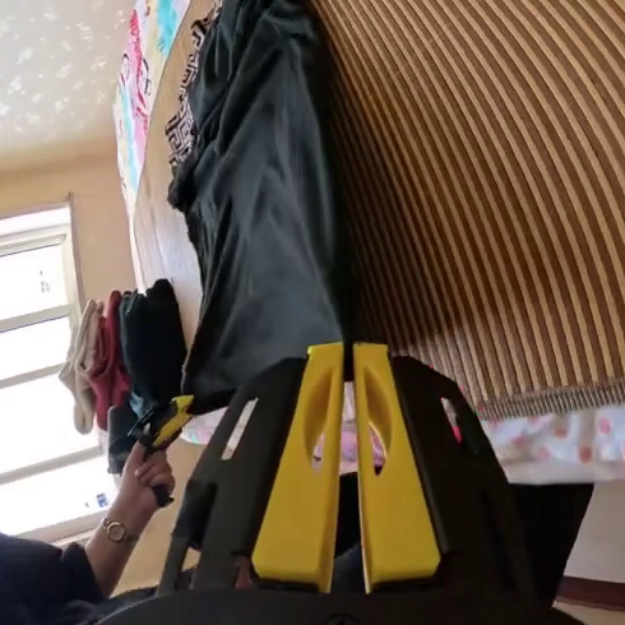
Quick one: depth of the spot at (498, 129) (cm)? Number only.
19.6
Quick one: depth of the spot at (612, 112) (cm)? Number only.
13.1
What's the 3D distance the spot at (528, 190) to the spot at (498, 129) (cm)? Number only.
4.5
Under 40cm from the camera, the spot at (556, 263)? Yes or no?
yes
